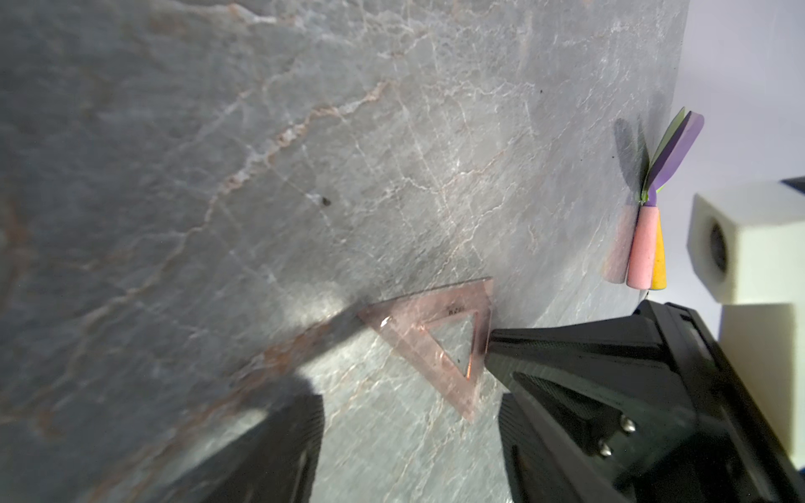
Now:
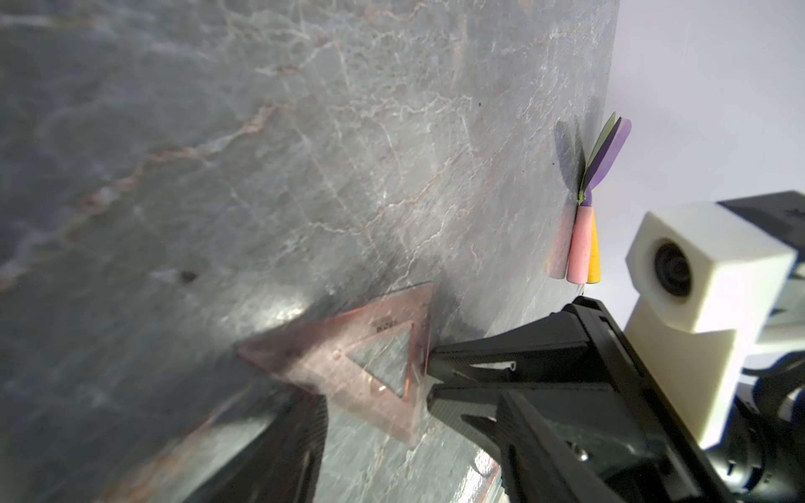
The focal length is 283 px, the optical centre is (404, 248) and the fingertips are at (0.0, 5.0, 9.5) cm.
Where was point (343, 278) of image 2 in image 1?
[422, 229]
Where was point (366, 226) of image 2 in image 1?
[442, 188]
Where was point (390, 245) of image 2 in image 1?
[460, 208]
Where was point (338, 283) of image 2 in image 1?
[418, 233]
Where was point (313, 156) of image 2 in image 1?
[409, 123]
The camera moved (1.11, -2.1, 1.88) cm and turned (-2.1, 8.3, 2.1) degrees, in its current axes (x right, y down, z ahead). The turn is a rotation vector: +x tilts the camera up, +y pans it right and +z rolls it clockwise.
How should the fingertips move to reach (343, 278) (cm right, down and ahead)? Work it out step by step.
In image 1: (422, 229)
Lens distortion: small
With the camera's turn undone = (422, 229) rotated by (2.1, -8.3, -2.1) degrees = (380, 219)
Shift in y = 219 - 278 = -59 px
Pixels from centre = 219 - 248 = -29 px
Depth = (focal length · move down - pixels from centre · move ahead) / shift = (283 · (-2.1) - (-29) · 1.88) / (-59) = (-594.3 - (-54.52)) / (-59) = -539.78 / (-59) = 9.1 cm
Right of the camera = (x - centre x) · depth / focal length = (343 - 404) · 9.1 / 283 = -2.0 cm
Down from the camera = (y - centre y) · depth / focal length = (278 - 248) · 9.1 / 283 = 1.0 cm
Offset = (right, down, depth) - fingertips = (-2.0, 1.0, 9.1) - (0.0, 5.0, 9.5) = (-2.0, -4.0, -0.4) cm
Between the fingers? no
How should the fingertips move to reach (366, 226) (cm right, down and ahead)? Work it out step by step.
In image 1: (442, 188)
Lens distortion: small
With the camera's turn undone = (442, 188) rotated by (2.1, -8.3, -2.1) degrees = (399, 177)
Shift in y = 177 - 226 = -49 px
Pixels from centre = 177 - 248 = -71 px
Depth = (focal length · move down - pixels from centre · move ahead) / shift = (283 · (-2.1) - (-71) · 1.88) / (-49) = (-594.3 - (-133.48)) / (-49) = -460.82 / (-49) = 9.4 cm
Right of the camera = (x - centre x) · depth / focal length = (366 - 404) · 9.4 / 283 = -1.3 cm
Down from the camera = (y - centre y) · depth / focal length = (226 - 248) · 9.4 / 283 = -0.7 cm
Offset = (right, down, depth) - fingertips = (-1.3, -0.7, 9.4) - (0.0, 5.0, 9.5) = (-1.3, -5.7, -0.1) cm
Between the fingers? no
